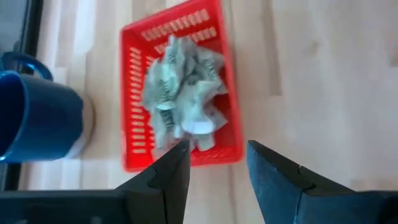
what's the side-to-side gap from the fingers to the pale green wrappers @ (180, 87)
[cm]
3.0 cm to the left
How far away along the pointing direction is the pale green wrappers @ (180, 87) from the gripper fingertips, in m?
0.100 m
